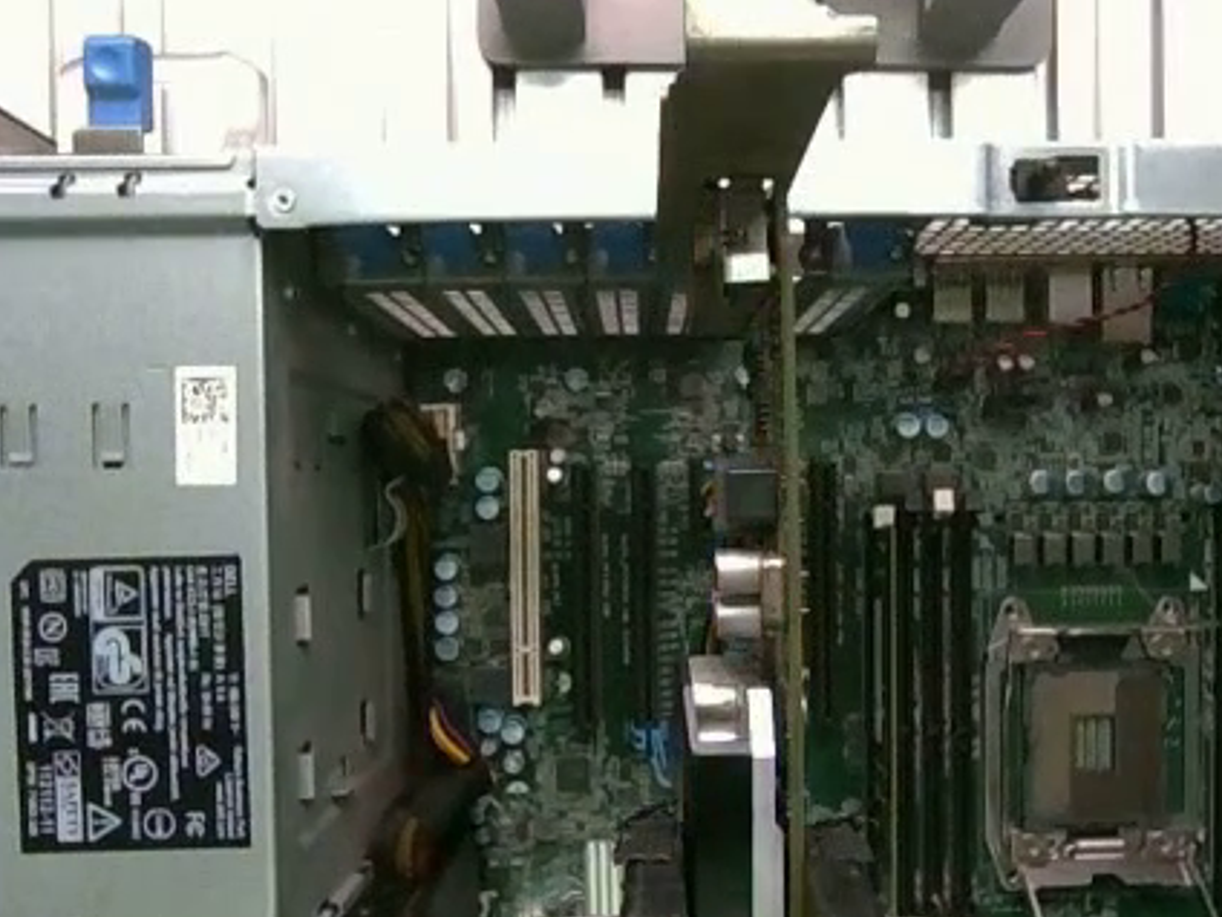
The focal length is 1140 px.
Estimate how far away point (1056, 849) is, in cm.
39.2
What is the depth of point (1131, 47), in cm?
41.6
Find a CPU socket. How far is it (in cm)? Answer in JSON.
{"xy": [1090, 722], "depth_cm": 39.5}
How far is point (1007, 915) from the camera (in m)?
0.395
